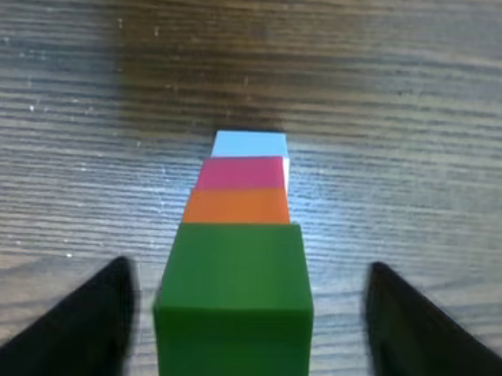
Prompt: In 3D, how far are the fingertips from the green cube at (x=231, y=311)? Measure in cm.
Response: 3.0 centimeters

